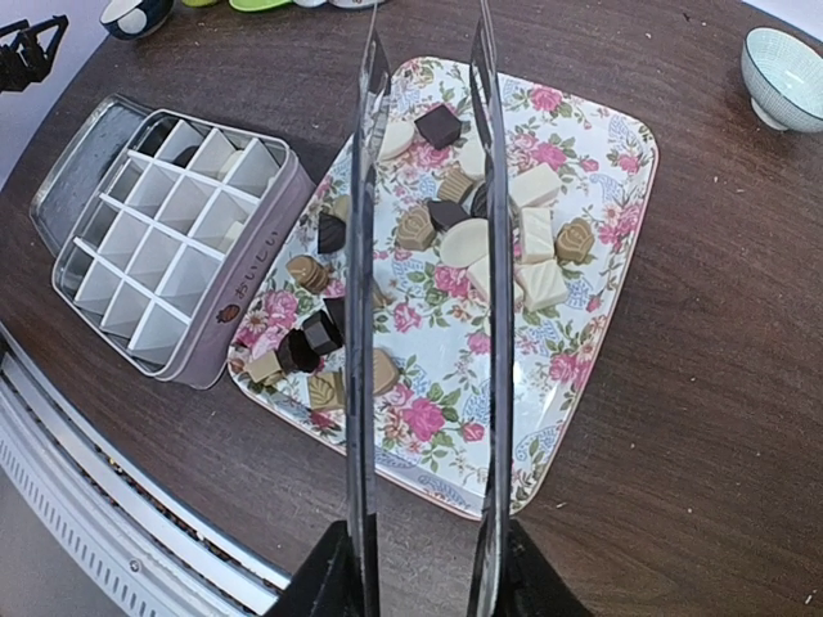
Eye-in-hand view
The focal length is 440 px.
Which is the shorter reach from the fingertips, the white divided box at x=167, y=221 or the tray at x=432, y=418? The tray.
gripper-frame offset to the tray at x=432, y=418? Right by 0.007 m, down by 0.078 m, forward by 0.146 m.
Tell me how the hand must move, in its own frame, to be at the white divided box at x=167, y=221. Left by 0.193 m, up by 0.028 m, forward by 0.229 m.
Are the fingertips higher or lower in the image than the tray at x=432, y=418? Lower.
